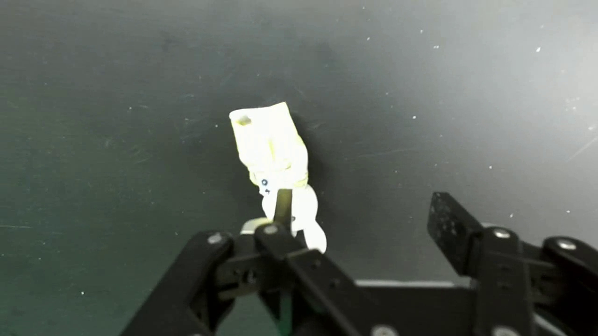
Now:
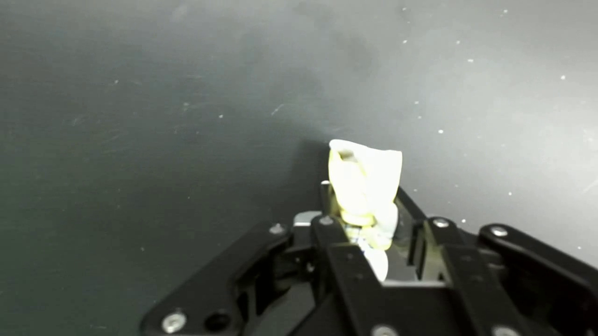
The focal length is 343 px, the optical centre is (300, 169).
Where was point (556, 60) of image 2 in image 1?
[529, 33]
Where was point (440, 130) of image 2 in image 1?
[413, 116]
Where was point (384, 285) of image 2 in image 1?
on the gripper
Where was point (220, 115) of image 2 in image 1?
[216, 125]
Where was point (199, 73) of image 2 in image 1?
[193, 92]
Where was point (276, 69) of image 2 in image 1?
[255, 80]
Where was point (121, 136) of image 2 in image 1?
[143, 150]
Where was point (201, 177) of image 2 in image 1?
[209, 176]
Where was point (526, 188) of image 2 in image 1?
[507, 161]
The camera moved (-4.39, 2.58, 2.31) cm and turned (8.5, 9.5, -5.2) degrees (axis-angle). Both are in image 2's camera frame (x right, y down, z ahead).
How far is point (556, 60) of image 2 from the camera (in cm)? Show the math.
Same point in image 1: (529, 33)
Lens distortion: small
With the camera's turn undone = (529, 33) rotated by (-8.5, -9.5, 5.2) degrees = (455, 114)
Parallax in x = 455 - 556 = -101 px
Pixels from centre = 455 - 300 = 155 px
Depth = (focal length * move right - pixels from centre * move ahead) / parallax = (343 * (-4.39) - 155 * 2.31) / (-101) = (-1505.77 - 358.05) / (-101) = -1863.82 / (-101) = 18.5 cm
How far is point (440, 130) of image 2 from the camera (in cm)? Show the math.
Same point in image 1: (413, 116)
Lens distortion: small
With the camera's turn undone = (413, 116) rotated by (-8.5, -9.5, 5.2) degrees = (354, 176)
Parallax in x = 354 - 440 = -86 px
Pixels from centre = 354 - 300 = 54 px
Depth = (focal length * move right - pixels from centre * move ahead) / parallax = (343 * (-4.39) - 54 * 2.31) / (-86) = (-1505.77 - 124.74) / (-86) = -1630.51 / (-86) = 19.0 cm
